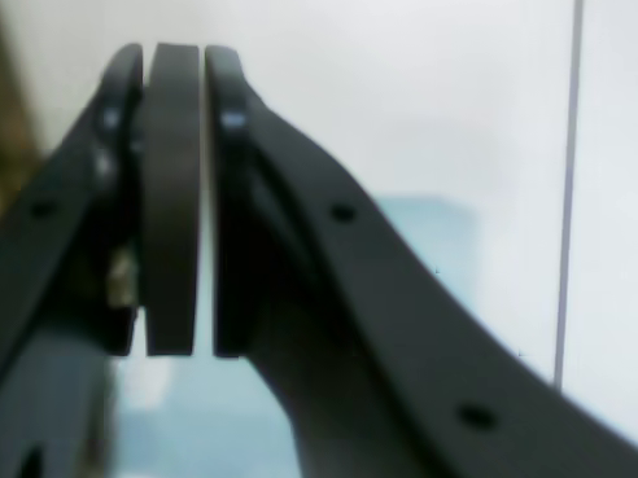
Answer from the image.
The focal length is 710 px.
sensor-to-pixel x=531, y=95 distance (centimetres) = 15.8
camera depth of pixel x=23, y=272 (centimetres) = 7.0
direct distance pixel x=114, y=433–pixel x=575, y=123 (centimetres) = 13.4
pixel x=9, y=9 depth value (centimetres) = 15.7
